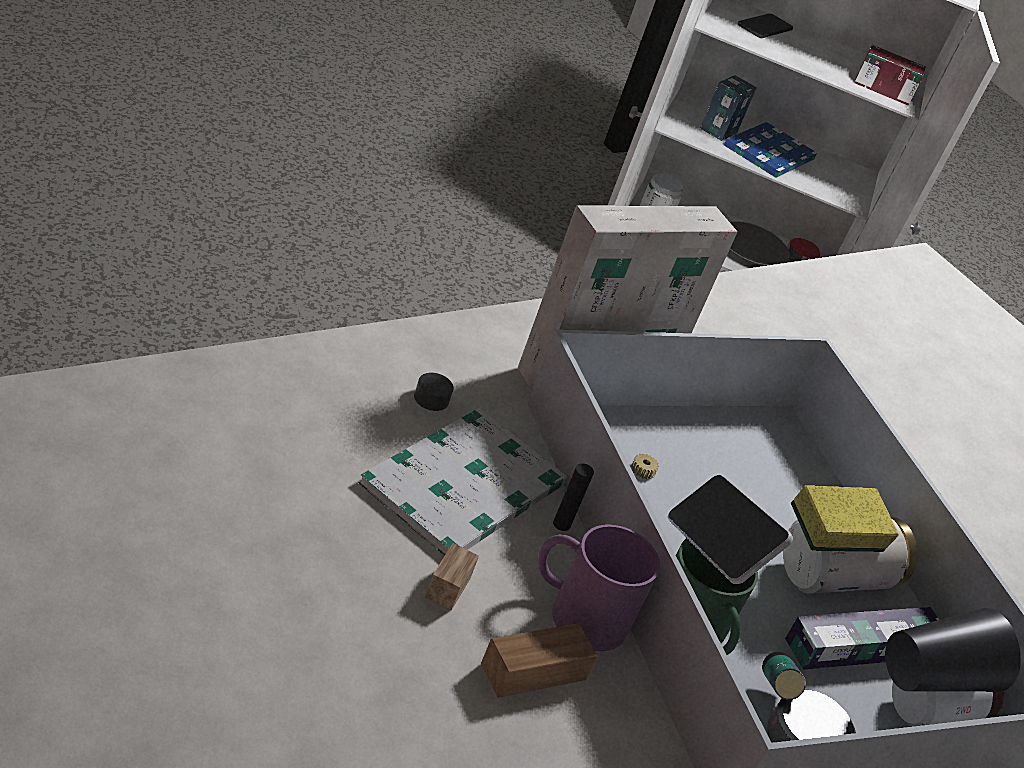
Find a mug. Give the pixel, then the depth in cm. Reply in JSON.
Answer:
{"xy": [596, 593], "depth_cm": 137.9}

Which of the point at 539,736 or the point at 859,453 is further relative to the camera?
the point at 859,453

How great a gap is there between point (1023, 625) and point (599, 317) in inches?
23.57

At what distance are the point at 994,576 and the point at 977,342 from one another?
0.727 metres

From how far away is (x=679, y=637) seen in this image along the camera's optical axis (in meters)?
1.372

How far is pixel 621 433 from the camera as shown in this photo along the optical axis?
1.717 m

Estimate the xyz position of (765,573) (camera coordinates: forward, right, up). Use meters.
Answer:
(1.589, 0.295, -0.221)

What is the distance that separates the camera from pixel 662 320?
5.685 feet

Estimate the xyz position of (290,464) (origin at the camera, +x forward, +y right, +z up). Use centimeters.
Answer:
(151.3, -24.6, -8.9)

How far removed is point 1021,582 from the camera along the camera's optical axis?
1716mm

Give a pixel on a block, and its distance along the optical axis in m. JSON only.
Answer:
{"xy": [451, 576], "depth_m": 1.400}

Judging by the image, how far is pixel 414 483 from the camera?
152.4 centimetres

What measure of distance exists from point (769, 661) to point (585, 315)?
0.481 m

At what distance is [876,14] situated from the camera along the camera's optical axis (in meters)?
3.209

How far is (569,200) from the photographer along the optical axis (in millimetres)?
3425

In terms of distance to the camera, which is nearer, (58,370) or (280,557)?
(280,557)

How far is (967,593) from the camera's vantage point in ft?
5.098

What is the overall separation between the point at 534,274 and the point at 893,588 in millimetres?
1617

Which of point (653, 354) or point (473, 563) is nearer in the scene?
point (473, 563)
